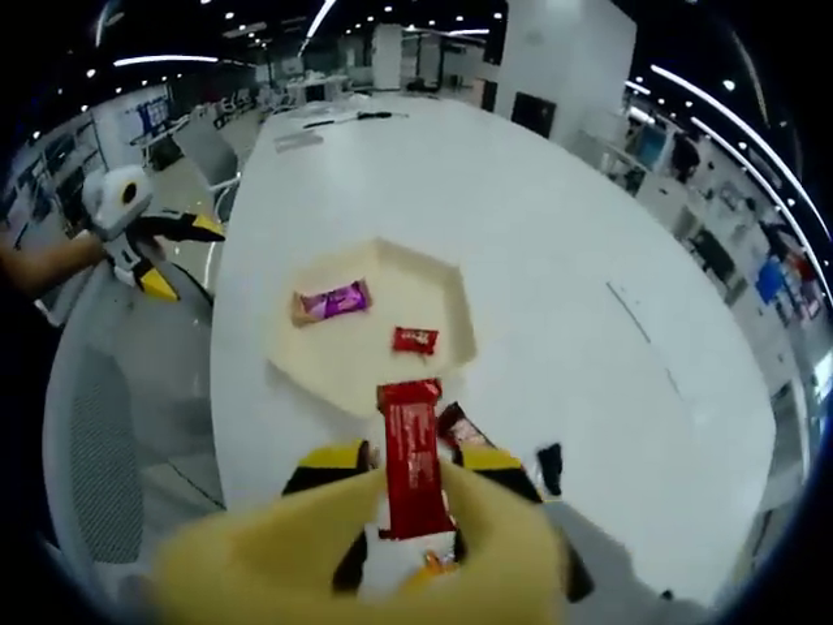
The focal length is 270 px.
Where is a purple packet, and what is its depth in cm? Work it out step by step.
Position in the image: (310, 309)
Edge pixels: (291, 311), (369, 294)
Size in pixels = √((369 − 291)² + (311 − 294)²) = 80 px
Physical size ≈ 8.7 cm
Distance from the camera = focal length × physical size ÷ size in pixels = 270 × 8.7 ÷ 80 = 29.4 cm
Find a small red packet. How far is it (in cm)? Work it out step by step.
Position in the image: (409, 339)
Edge pixels: (393, 339), (434, 343)
Size in pixels = √((434 − 393)² + (343 − 339)²) = 41 px
Physical size ≈ 4.1 cm
Distance from the camera = focal length × physical size ÷ size in pixels = 270 × 4.1 ÷ 41 = 27.0 cm
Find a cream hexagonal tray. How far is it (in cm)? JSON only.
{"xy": [340, 357], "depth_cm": 26.6}
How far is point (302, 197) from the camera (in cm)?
45.3
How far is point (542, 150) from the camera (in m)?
0.771
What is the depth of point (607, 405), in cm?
24.5
